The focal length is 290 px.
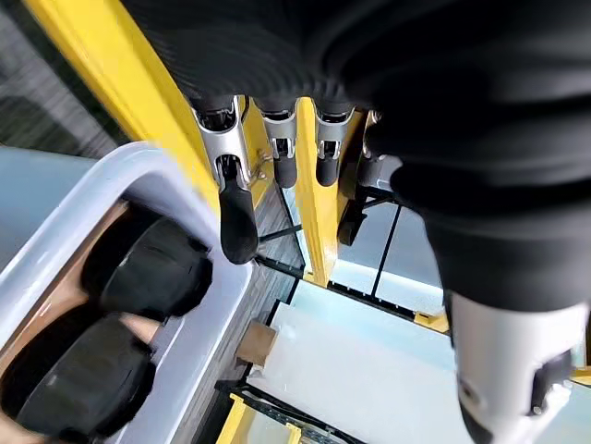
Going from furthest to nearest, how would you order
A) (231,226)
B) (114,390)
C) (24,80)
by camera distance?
(24,80)
(114,390)
(231,226)

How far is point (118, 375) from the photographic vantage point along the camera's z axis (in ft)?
1.371

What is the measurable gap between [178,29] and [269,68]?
0.069ft

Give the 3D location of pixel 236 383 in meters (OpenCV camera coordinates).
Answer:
(-0.355, 0.790, 1.582)

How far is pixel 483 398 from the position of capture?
6.7 centimetres

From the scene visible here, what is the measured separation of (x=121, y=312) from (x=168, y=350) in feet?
0.635

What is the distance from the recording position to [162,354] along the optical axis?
524mm

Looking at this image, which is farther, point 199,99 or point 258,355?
point 258,355

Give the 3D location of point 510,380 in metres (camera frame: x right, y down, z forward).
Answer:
(0.044, 0.030, 0.061)

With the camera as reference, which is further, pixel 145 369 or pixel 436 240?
pixel 145 369

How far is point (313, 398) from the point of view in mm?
1572

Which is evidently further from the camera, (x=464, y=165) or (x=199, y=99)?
(x=199, y=99)

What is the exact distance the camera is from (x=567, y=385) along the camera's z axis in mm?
59

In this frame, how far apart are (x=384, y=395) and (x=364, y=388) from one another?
11.1 cm

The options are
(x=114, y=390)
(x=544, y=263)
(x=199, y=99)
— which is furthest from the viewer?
(x=114, y=390)

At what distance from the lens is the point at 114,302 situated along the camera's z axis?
1.152 feet

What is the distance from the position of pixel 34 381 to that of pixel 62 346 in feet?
0.124

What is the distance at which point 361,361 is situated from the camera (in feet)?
5.409

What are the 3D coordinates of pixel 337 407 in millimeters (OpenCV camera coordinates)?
(190, 903, 1550)

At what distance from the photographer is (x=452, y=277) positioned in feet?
0.203

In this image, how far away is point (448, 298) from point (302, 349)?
1738mm

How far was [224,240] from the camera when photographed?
12.1 cm

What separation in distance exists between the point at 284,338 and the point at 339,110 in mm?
1712
